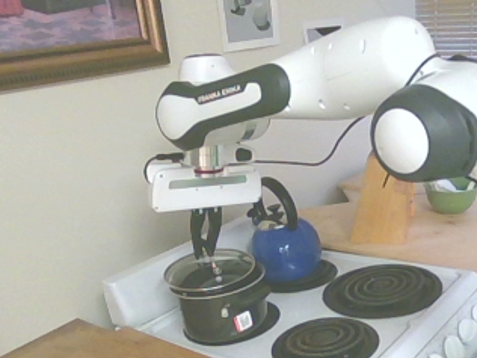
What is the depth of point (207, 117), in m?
0.828
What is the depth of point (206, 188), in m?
1.046
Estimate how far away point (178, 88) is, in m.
0.852
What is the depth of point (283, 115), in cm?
78.6
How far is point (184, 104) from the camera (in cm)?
84.3
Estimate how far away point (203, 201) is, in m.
1.052
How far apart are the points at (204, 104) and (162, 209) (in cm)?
25.8
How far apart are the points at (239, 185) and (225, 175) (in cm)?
3.0
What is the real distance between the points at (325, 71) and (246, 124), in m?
0.220
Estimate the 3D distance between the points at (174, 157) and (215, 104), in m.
0.227
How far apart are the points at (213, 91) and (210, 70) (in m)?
0.158
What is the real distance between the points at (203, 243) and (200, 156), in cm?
16.8
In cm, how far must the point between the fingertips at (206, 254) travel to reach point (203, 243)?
2.9
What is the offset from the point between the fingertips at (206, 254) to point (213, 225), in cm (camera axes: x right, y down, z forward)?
1.8, -5.1, -2.6
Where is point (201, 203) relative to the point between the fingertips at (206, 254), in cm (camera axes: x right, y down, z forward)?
0.3, -8.8, -6.0
